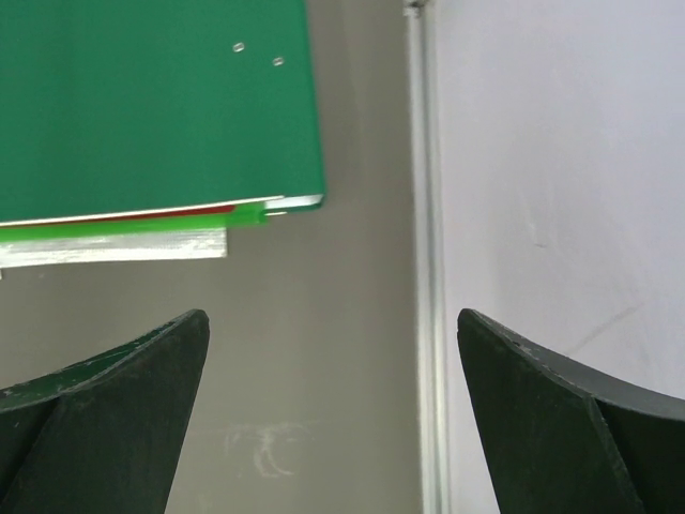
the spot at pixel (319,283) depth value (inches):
16.6
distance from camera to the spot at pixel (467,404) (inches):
17.6
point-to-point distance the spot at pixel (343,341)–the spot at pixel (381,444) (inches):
4.5
